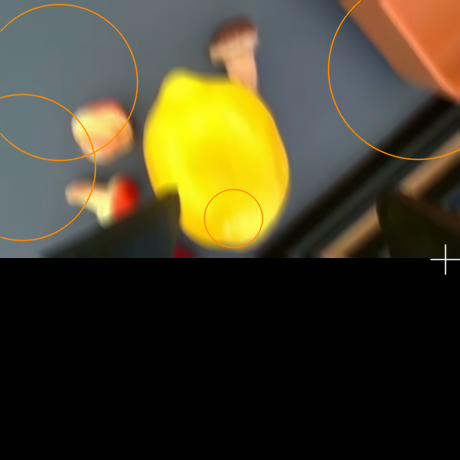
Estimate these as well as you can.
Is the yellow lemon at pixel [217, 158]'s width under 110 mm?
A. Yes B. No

A. Yes

